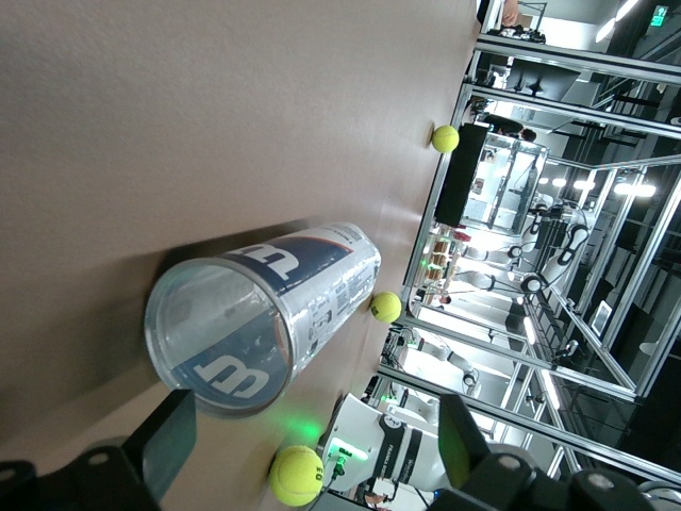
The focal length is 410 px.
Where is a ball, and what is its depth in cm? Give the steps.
Location: (296, 473)
Opposite edges: (269, 476), (322, 476)
Size in the image = 322 - 269 = 53 px
Actual size ≈ 6.3 cm
Depth = focal length · actual size / size in the image = 410 · 6.3 / 53 = 48.7 cm
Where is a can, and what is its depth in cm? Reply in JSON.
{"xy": [237, 319], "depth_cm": 25.3}
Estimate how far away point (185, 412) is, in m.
0.14
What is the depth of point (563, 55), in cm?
121.5
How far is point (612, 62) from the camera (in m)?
1.17
